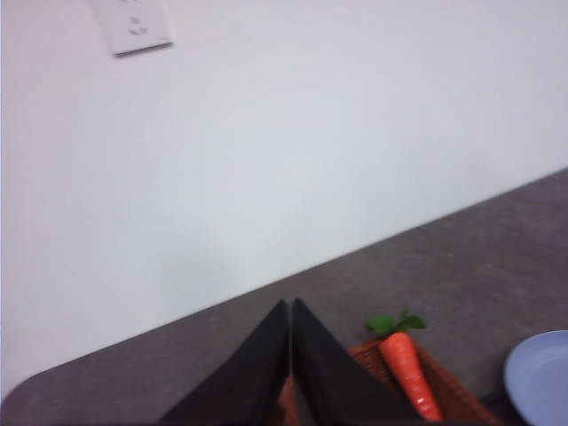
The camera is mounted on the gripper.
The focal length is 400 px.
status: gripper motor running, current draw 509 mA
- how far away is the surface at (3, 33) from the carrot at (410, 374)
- about 69.9 centimeters
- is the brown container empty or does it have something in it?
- it has a reddish-orange carrot with a green top in it.
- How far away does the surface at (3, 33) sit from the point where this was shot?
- about 54.5 centimeters
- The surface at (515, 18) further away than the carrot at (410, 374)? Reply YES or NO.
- YES
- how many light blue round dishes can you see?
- there's just one, partly cut off at the right edge.
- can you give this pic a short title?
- grey surface against a white wall
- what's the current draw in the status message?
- the current draw is 509 mA.
